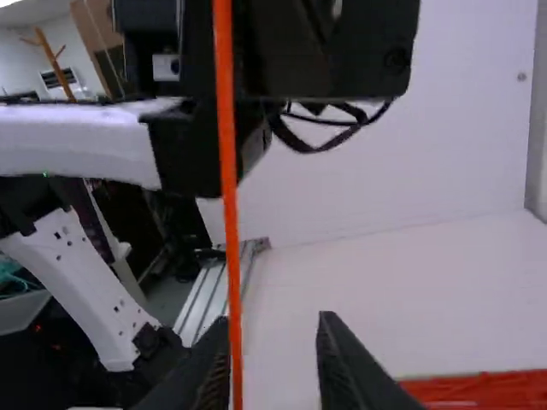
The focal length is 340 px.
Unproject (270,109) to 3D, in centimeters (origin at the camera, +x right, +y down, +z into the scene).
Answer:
(-0.3, -6.6, 22.4)

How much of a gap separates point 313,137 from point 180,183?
566mm

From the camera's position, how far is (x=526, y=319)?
1.729 feet

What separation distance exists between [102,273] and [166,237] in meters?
1.882

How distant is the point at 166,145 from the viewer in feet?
0.700

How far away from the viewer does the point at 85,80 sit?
4.073m

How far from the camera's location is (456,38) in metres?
0.637

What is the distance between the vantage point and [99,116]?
0.232 m

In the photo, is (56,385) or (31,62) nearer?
(56,385)

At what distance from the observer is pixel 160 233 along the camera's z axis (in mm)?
2178

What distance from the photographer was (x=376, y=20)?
115 millimetres

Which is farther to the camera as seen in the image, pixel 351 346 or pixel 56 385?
pixel 56 385

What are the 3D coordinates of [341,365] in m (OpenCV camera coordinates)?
(0.015, 0.035, 0.075)

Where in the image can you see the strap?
[225,171]

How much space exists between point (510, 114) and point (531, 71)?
3.28 inches

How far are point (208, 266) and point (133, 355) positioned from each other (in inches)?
17.52

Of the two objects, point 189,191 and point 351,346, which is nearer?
point 351,346

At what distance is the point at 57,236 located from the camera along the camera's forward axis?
1.140 feet
